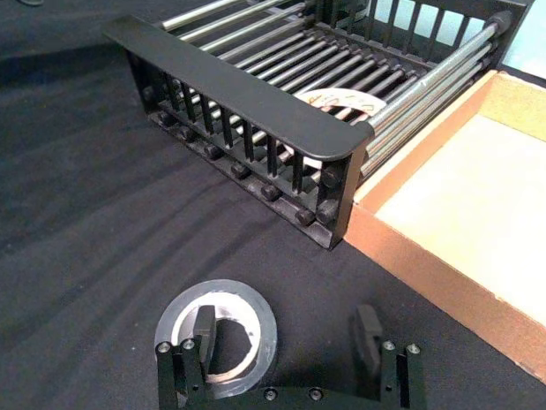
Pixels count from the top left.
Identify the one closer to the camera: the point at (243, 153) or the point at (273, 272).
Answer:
The point at (273, 272)
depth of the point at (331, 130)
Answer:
0.164 meters
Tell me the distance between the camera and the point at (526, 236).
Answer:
0.224 meters
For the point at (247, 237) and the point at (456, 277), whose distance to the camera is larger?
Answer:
The point at (247, 237)
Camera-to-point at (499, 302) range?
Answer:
0.159 meters
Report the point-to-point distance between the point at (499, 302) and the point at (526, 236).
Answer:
0.092 meters
